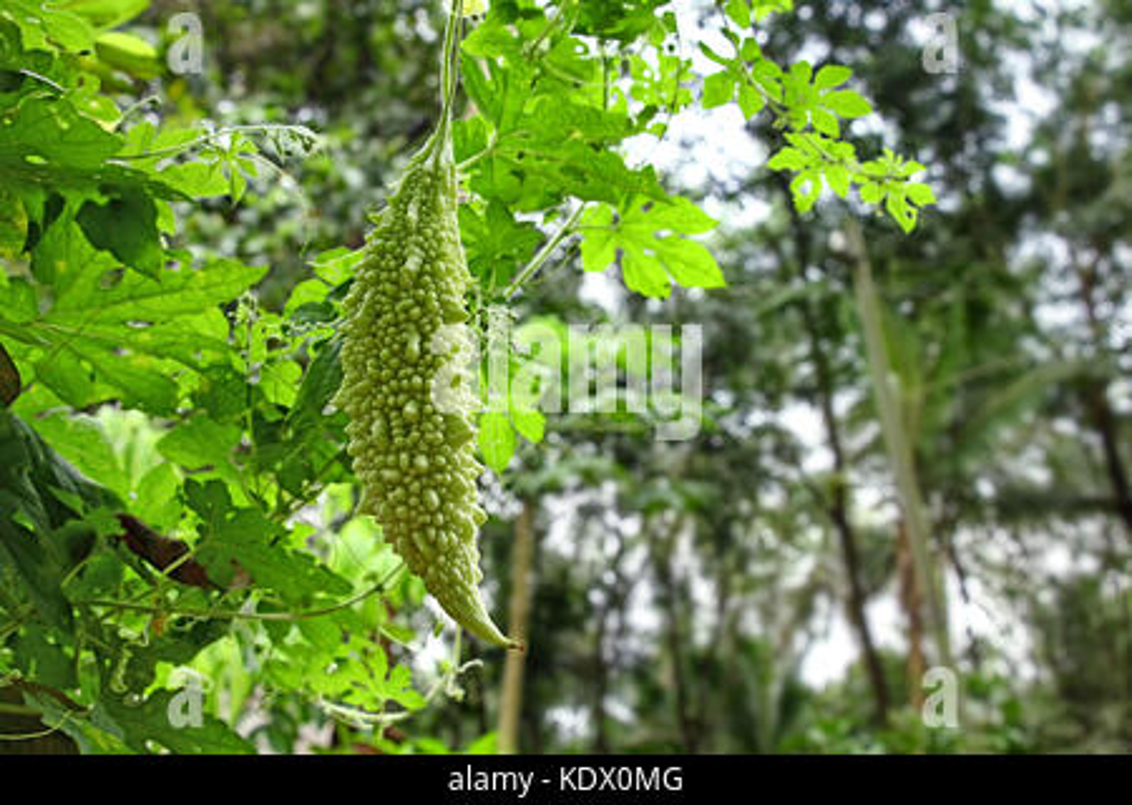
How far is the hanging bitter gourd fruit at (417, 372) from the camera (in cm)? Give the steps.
Edge pixels: (420, 155), (483, 639)
Real size ~ 26.2 cm
Size in pixels = sqrt((483 - 420)**2 + (639 - 155)**2) = 488 px
Focal length ~ 1040 px
Depth = focal length * real size / size in pixels = 1040 * 26.2 / 488 = 55.8 cm
